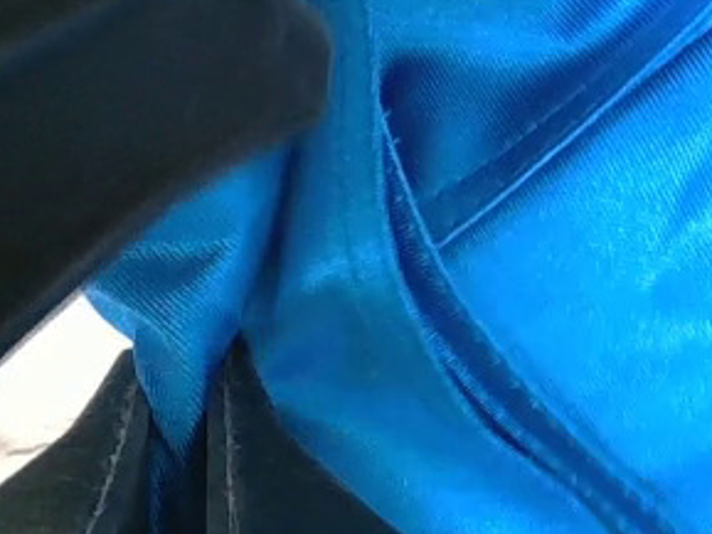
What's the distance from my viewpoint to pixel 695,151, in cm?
13.2 centimetres
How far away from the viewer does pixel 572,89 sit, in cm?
13.0 centimetres
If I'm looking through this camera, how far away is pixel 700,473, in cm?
14.2 centimetres
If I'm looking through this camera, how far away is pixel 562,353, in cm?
13.9 centimetres
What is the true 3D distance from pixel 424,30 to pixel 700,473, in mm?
73 millimetres
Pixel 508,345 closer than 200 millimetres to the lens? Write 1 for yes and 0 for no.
1
